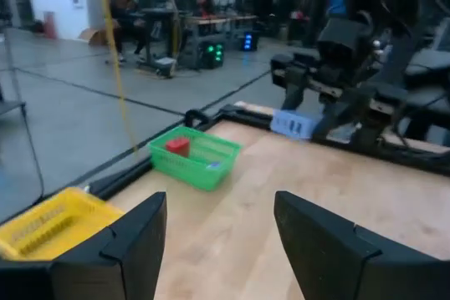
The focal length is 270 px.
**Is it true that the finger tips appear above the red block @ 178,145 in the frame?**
No.

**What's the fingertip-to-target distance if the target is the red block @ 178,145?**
410 mm, roughly.

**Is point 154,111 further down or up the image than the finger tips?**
In the image, point 154,111 appears further up.

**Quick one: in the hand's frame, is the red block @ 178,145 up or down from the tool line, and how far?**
Move 107 mm down.

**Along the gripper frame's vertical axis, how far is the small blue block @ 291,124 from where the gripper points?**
It's 27 mm down.

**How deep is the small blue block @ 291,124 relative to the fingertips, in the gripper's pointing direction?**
234 mm in the pointing direction.

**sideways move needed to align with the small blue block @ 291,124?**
110 mm to the right, more or less.

